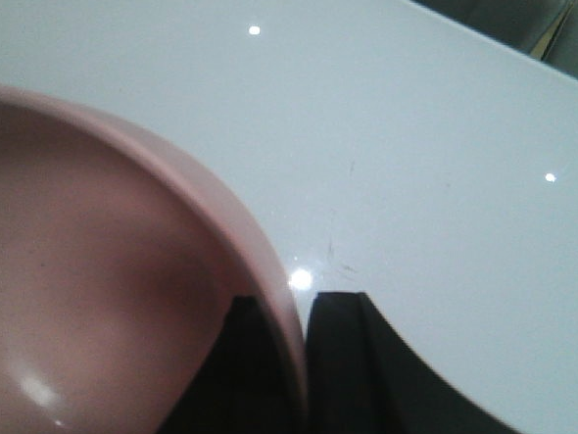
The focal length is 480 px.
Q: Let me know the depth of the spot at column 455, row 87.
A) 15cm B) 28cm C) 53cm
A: C)
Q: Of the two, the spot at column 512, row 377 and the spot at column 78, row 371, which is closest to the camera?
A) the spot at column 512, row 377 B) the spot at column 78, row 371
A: B)
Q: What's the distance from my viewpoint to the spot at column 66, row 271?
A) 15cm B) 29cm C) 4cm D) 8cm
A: A)
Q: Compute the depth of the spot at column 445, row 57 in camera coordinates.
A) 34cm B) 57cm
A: B)
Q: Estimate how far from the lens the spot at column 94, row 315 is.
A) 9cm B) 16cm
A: B)
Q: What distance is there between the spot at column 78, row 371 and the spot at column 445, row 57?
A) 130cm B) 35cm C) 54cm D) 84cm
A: C)
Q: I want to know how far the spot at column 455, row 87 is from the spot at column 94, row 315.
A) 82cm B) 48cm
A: B)
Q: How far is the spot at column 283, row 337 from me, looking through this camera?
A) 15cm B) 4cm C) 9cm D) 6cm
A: C)
